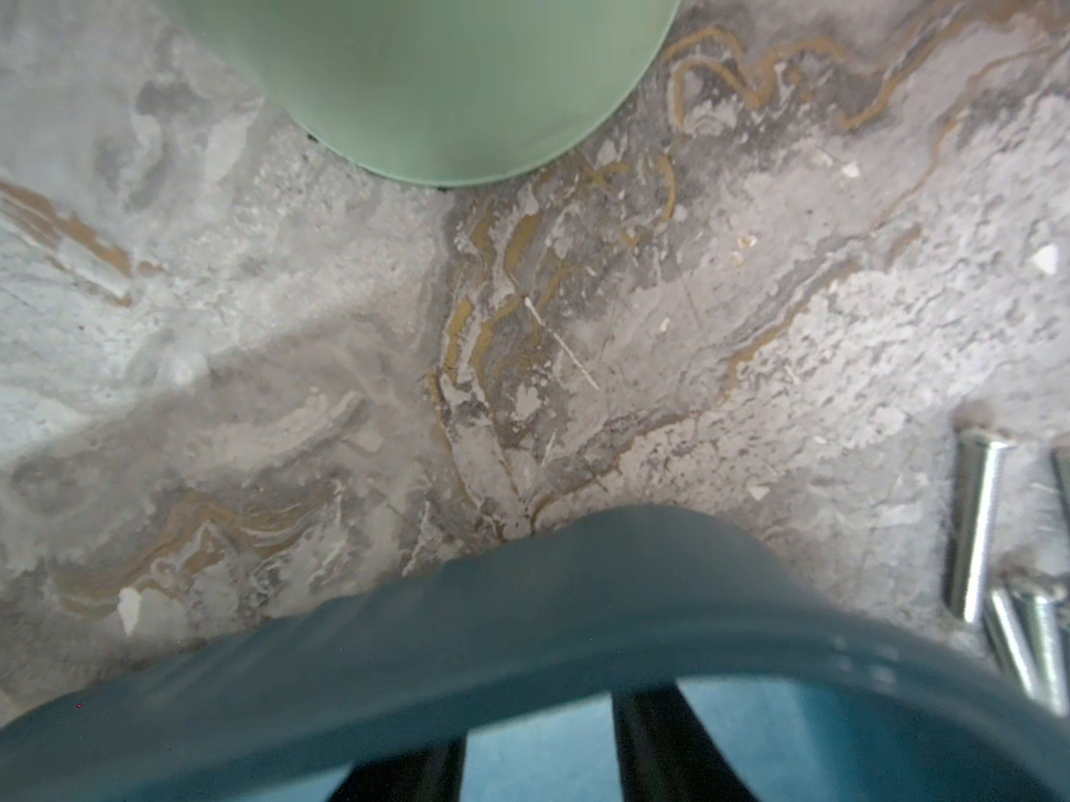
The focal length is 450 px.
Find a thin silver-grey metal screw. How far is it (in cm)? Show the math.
Position in the image: (982, 446)
Opposite edges: (972, 625), (986, 429)
Apparent span = √((986 - 972)² + (625 - 429)²) = 196 px
True span ≈ 4.6 cm
Distance from the camera = focal length · true span / apparent span = 450 · 4.6 / 196 = 10.6 cm
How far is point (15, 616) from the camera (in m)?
0.126
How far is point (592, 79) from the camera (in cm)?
9.0
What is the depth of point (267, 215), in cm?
10.8
